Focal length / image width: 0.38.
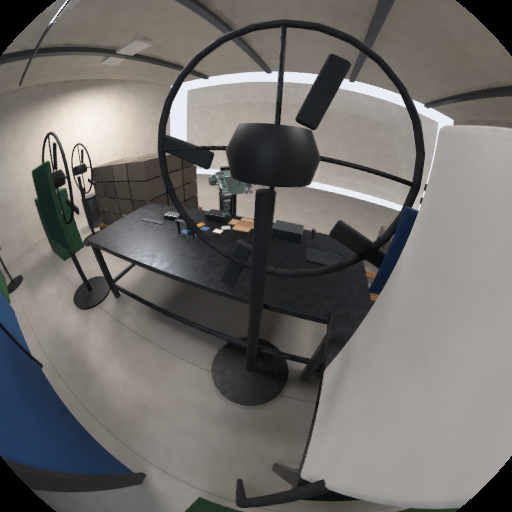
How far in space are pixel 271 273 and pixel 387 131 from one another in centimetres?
845.0

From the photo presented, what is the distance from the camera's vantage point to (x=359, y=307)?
3.481ft

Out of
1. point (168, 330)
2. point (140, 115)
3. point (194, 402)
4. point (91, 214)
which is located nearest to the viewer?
point (194, 402)

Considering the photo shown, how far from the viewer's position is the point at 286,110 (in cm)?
633.2

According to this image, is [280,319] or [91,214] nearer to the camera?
[280,319]

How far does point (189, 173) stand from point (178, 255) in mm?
2605

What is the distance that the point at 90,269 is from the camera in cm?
235.4

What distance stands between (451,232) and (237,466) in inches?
66.58

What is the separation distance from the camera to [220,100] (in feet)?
22.09

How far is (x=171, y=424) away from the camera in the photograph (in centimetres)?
101.1

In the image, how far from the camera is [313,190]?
21.078 ft

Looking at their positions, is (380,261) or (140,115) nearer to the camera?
(380,261)

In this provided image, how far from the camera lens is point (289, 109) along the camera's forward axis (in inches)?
246.95

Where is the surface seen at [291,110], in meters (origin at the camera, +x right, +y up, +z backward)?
(1.429, 5.855, -6.274)

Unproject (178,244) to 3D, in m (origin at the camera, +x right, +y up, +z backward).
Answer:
(-0.636, 0.094, -1.519)

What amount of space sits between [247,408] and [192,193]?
12.019 feet

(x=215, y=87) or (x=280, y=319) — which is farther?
(x=215, y=87)

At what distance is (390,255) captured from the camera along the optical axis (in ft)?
1.93

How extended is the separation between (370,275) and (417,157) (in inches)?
91.89

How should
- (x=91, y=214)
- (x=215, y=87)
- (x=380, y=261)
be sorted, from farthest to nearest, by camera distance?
(x=215, y=87) → (x=91, y=214) → (x=380, y=261)

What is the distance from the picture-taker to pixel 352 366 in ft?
1.34

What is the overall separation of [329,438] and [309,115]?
0.96m

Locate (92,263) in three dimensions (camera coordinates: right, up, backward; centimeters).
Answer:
(-274.0, -12.6, -247.6)
